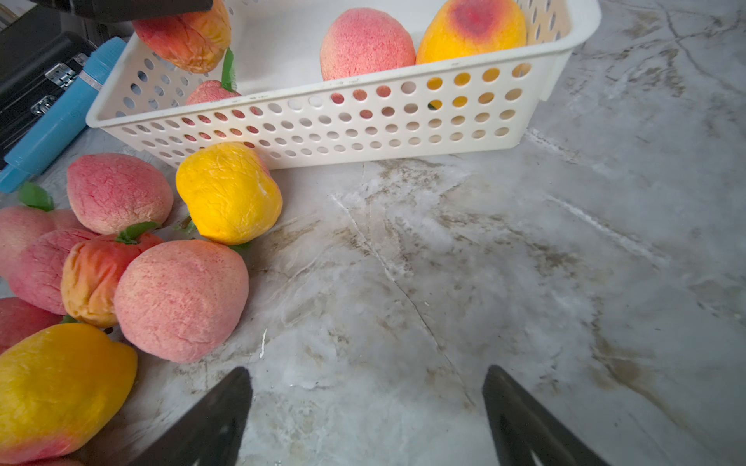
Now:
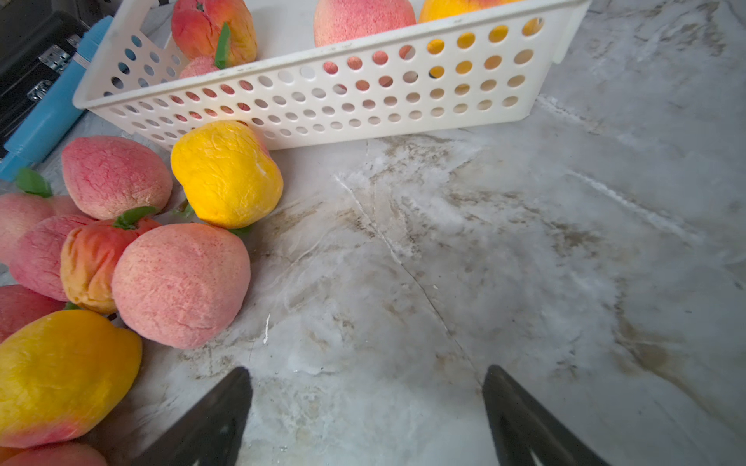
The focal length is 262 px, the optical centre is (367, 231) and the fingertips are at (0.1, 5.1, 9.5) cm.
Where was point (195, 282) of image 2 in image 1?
[196, 298]
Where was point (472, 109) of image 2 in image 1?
[467, 138]
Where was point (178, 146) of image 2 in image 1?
[184, 166]
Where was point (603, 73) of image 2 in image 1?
[579, 108]
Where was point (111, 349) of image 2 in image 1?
[108, 363]
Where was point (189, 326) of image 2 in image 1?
[189, 341]
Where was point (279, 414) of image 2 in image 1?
[274, 428]
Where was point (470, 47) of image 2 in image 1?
[465, 85]
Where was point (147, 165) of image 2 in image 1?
[150, 181]
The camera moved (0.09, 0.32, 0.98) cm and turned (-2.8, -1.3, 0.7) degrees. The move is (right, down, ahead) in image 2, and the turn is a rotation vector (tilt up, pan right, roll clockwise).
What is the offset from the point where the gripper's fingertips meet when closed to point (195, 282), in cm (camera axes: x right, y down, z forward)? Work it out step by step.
Match in image 1: (196, 298)
Lens distortion: small
Without the rotation = (196, 298) rotated by (2.8, 1.3, -0.7) degrees = (207, 286)
Shift in x = 207 - 195 = 12 px
Pixels from centre = 207 - 367 = -160 px
Depth = (focal length * move right - pixels from centre * move ahead) / shift = (262 * 0.09 - (-160) * 0.98) / 12 = (23.58 - (-156.8)) / 12 = 180.38 / 12 = 15.0 cm
Right of the camera = (x - centre x) * depth / focal length = (195 - 367) * 15.0 / 262 = -9.8 cm
Down from the camera = (y - centre y) * depth / focal length = (282 - 231) * 15.0 / 262 = 2.9 cm
Offset = (right, down, depth) - fingertips = (-9.8, 2.9, 15.0) - (0.1, 5.1, 9.5) = (-9.9, -2.2, 5.5) cm
Between the fingers? no
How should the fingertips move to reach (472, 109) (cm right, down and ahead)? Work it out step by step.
Match in image 1: (467, 138)
Lens distortion: small
Without the rotation = (467, 138) rotated by (2.8, 1.3, -0.7) degrees = (475, 121)
Shift in y = 121 - 109 = 12 px
Pixels from centre = 121 - 231 = -110 px
Depth = (focal length * move down - pixels from centre * move ahead) / shift = (262 * 0.32 - (-110) * 0.98) / 12 = (83.84 - (-107.8)) / 12 = 191.64 / 12 = 16.0 cm
Right of the camera: about 6.4 cm
Down from the camera: about -6.9 cm
Offset = (right, down, depth) - fingertips = (6.4, -6.9, 16.0) - (0.1, 5.1, 9.5) = (6.3, -12.0, 6.5) cm
Between the fingers? no
